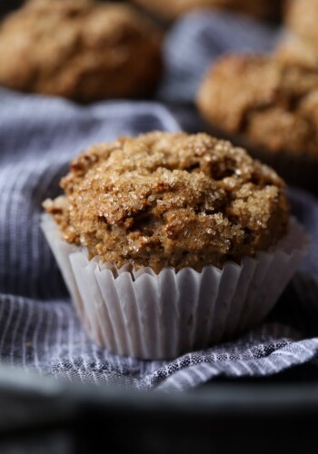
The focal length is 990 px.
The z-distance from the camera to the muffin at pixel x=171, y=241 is 25 centimetres.
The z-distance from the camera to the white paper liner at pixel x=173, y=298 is 27 centimetres.
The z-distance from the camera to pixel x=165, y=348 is 28 centimetres.
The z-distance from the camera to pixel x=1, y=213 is 31 centimetres.
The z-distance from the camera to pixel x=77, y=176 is 28 centimetres.
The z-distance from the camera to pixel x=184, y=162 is 27 centimetres.
